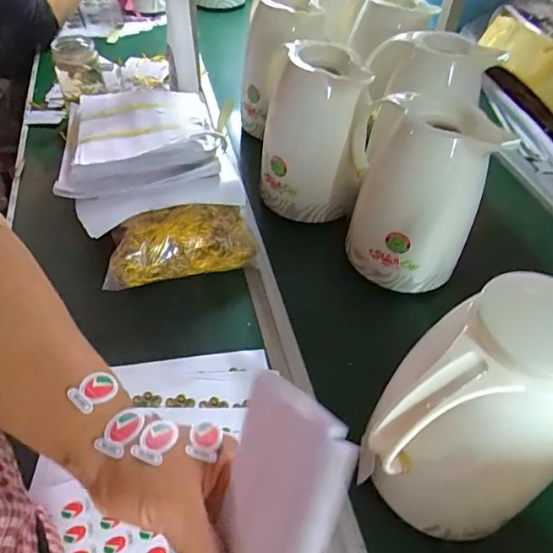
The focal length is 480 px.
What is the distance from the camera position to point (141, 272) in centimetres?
62.8

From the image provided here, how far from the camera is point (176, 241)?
622 mm

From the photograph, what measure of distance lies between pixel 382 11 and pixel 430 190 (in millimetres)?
438

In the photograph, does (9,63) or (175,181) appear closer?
(175,181)

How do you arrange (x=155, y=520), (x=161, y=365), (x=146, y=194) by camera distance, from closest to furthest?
(x=155, y=520) → (x=161, y=365) → (x=146, y=194)

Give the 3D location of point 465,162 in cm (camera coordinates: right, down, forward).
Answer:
(21.9, -13.2, 55.2)

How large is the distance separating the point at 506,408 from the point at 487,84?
2.683 feet

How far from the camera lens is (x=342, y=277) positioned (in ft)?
2.668

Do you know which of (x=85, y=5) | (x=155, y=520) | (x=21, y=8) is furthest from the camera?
(x=85, y=5)

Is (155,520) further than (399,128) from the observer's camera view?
No

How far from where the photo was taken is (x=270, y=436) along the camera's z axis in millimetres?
230

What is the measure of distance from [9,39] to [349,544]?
1.279 meters

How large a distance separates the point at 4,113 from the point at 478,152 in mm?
1177

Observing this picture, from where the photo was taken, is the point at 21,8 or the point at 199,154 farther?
the point at 21,8

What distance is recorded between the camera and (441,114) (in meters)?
0.569

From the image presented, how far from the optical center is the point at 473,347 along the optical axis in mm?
336

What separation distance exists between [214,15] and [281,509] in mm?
1454

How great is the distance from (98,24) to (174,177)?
859 millimetres

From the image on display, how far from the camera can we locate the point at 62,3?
1247 millimetres

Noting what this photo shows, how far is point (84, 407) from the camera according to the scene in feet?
0.895

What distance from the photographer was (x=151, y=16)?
1237 millimetres

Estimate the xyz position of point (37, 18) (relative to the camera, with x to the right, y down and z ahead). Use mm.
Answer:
(-531, -574, 1061)

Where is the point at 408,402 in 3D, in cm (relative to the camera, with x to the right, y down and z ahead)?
(9.5, 9.0, 34.1)
